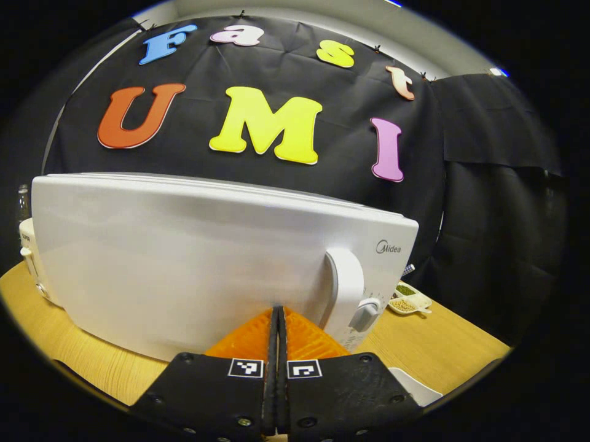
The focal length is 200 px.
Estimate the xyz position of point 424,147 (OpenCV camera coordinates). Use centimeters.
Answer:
(56.5, -35.7, 65.4)

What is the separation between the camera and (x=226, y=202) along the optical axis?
0.354ft

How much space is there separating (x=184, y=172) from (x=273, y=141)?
28.5 centimetres

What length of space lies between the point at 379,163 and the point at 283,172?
33.5 cm

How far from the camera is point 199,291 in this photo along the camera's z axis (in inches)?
4.58

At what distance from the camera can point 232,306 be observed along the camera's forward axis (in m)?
0.13

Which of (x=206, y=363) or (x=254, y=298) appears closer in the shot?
(x=206, y=363)

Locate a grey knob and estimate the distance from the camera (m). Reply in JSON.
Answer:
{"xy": [365, 316], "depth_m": 0.152}

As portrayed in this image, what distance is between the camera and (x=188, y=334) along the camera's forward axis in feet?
0.40

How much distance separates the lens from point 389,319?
12.91 inches

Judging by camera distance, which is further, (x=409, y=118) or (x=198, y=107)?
(x=409, y=118)

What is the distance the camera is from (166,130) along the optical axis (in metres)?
0.43

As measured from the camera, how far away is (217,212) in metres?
0.11

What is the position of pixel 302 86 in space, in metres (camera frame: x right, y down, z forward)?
(0.036, -0.549, 0.548)

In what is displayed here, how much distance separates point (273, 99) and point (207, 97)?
0.710 feet

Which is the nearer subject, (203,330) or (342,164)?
(203,330)

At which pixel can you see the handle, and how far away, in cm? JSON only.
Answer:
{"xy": [345, 285], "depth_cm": 11.6}

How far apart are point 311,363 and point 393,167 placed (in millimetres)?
717

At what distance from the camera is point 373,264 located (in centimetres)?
15.1

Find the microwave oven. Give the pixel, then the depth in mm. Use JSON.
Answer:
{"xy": [186, 258], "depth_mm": 109}
